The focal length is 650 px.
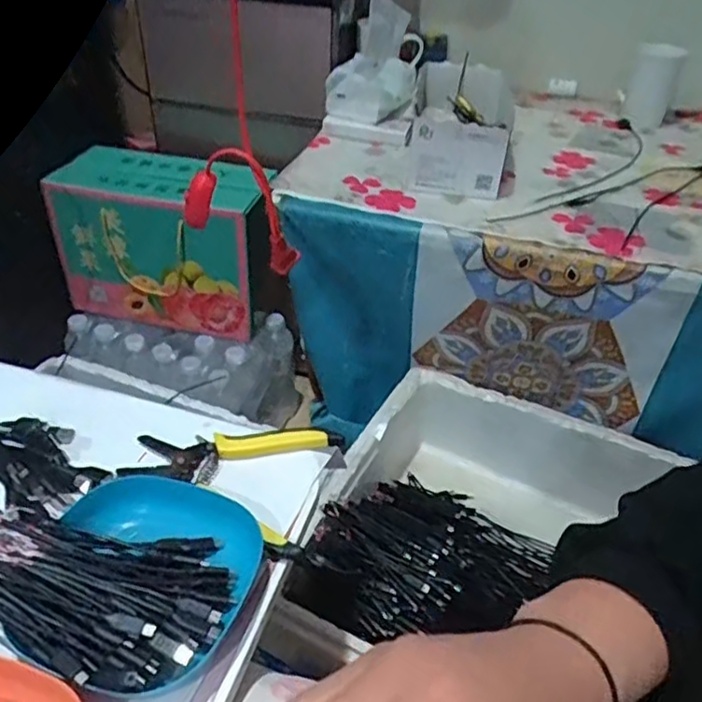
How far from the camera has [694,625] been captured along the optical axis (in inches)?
12.57

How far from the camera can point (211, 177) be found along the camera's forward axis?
0.55m

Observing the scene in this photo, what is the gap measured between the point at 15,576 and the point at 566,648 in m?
0.31

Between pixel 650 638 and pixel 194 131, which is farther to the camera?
pixel 194 131

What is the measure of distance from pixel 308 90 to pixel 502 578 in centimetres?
69.8

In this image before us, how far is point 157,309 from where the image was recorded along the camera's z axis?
106.3 cm

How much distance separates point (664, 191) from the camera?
2.820ft

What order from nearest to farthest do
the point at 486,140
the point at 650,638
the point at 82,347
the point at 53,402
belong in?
the point at 650,638 → the point at 53,402 → the point at 486,140 → the point at 82,347

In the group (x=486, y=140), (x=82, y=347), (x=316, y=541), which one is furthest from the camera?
(x=82, y=347)

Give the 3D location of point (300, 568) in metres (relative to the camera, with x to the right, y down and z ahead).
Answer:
(-0.053, 0.228, 0.686)

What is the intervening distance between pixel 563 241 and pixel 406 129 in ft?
0.93

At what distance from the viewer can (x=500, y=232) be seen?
772 millimetres

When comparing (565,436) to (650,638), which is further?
(565,436)

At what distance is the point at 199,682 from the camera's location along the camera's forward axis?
38.1 cm

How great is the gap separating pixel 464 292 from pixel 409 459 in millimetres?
313

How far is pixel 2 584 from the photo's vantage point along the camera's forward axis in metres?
0.39

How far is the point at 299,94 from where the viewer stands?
36.86 inches

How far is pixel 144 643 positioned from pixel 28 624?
6.9cm

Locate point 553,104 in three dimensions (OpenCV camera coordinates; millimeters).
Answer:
(331, -405, 1073)

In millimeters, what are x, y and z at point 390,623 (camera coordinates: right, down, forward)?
(40, 273, 657)

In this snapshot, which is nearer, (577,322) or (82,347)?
(577,322)

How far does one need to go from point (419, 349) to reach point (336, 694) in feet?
2.37

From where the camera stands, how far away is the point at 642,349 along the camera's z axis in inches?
31.42
